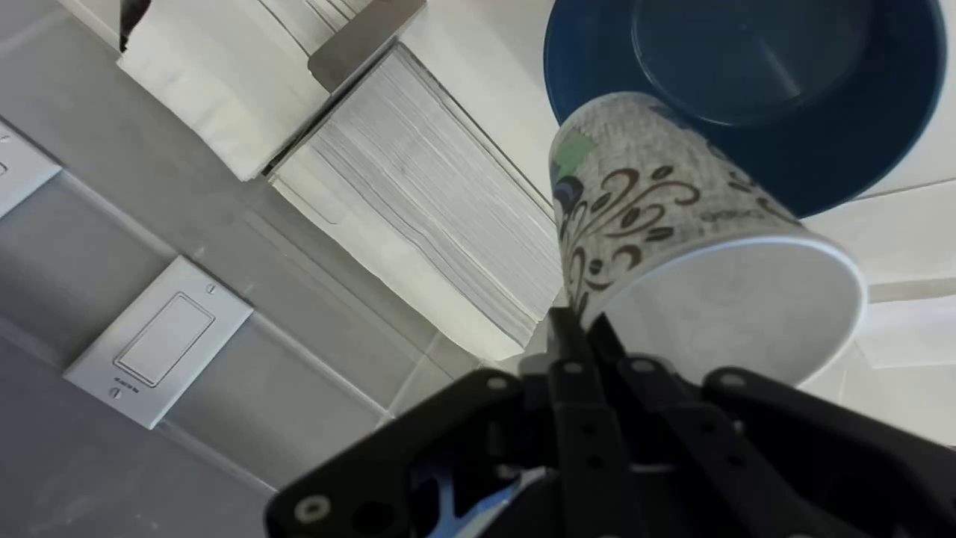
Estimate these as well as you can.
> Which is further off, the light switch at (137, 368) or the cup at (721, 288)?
It would be the light switch.
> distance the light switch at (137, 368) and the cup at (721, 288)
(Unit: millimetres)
Roughly 413 mm in a straight line.
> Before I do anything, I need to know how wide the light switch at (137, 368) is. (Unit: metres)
0.071 m or so.
